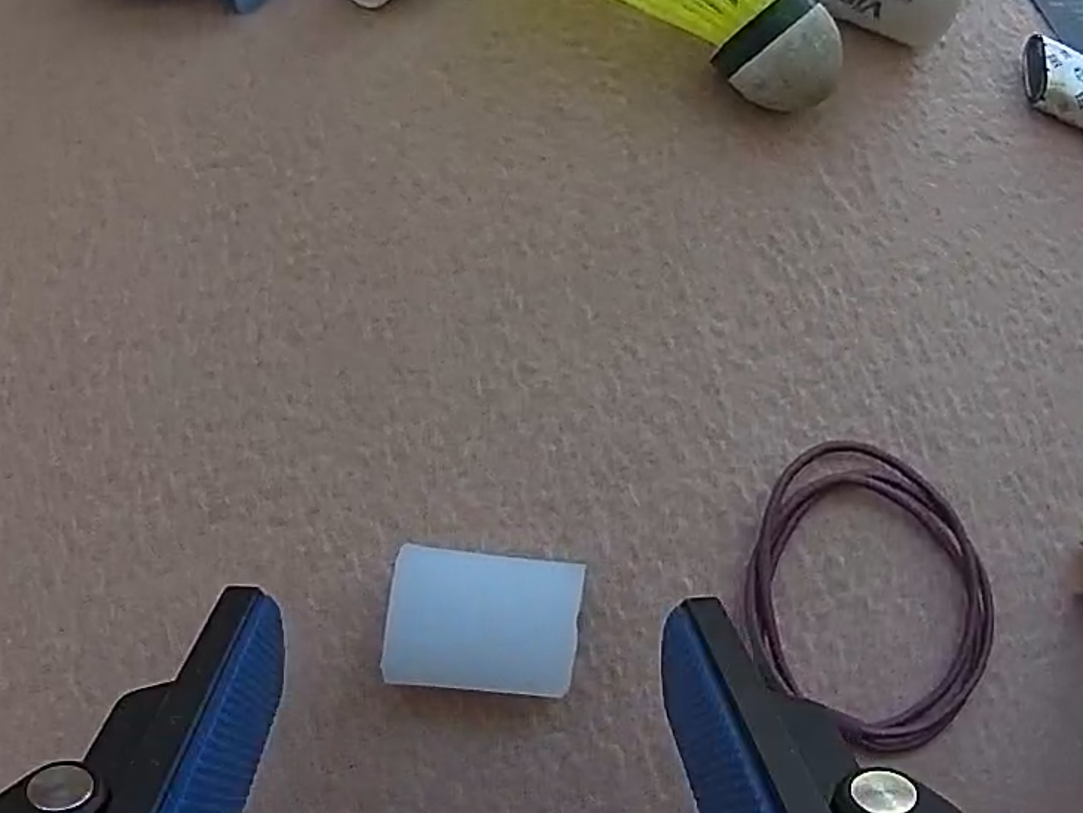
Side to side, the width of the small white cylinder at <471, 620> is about 2.8 cm.
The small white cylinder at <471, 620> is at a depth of 13.3 cm.
